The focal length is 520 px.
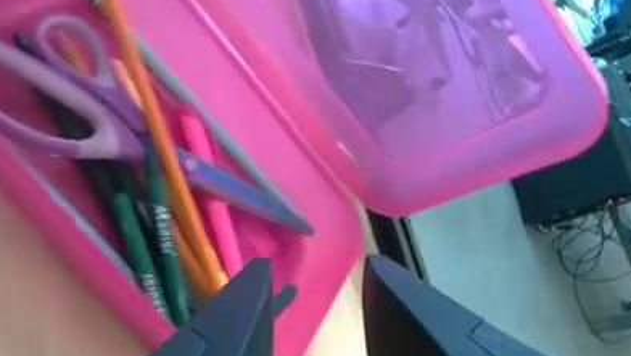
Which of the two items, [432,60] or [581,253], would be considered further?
[581,253]

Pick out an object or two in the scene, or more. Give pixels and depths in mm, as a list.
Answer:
- orange pencil [169, 153]: 236 mm

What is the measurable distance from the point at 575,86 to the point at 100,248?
0.199 meters

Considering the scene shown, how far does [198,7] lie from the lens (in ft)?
0.886

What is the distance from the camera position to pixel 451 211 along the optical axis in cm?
208.5

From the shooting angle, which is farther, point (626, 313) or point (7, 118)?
point (626, 313)

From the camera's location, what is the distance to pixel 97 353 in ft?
0.681

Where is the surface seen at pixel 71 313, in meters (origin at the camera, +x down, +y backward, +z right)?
(0.056, -0.206, -0.101)

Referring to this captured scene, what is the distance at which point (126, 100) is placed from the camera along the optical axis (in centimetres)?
23.6

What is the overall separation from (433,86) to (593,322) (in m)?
2.731

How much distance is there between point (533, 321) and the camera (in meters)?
2.189

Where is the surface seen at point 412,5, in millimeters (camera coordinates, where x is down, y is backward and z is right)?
(-76, -239, 42)

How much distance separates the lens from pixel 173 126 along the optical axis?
10.66 inches

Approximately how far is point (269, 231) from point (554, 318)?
2.359 meters

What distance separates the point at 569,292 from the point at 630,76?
41.88 inches

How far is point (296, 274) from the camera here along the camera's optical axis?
28.5 cm

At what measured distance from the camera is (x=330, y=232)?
0.300 metres

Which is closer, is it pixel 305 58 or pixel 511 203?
pixel 305 58
